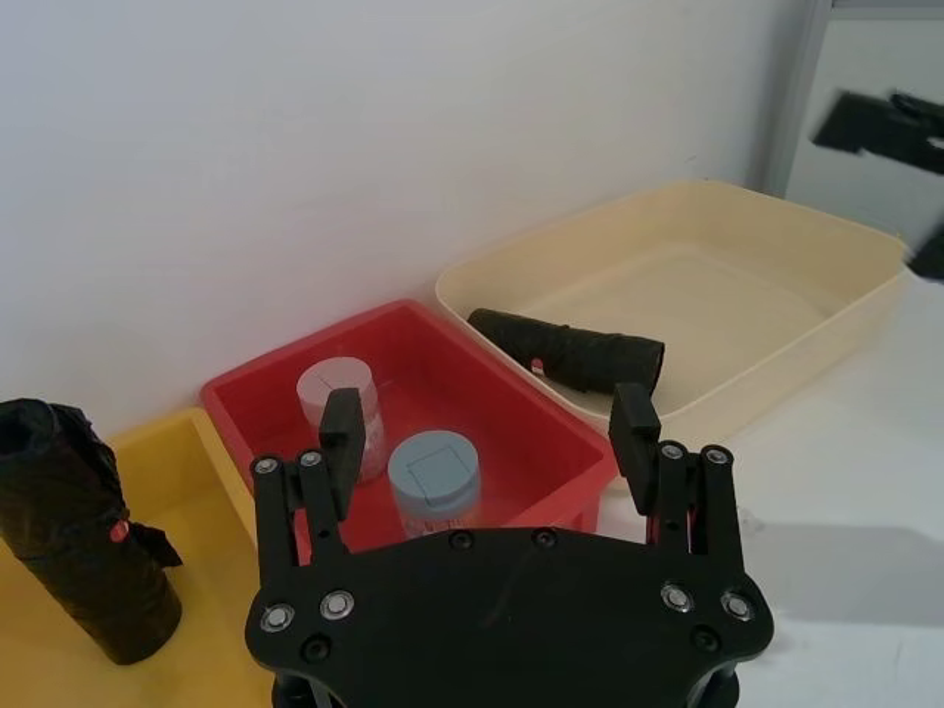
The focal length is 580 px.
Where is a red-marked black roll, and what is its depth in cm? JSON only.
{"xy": [584, 360], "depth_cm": 46.0}
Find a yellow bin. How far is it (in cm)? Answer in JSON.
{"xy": [174, 465], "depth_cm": 40.0}
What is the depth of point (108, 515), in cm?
28.0
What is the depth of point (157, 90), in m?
0.323
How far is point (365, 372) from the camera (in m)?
0.392
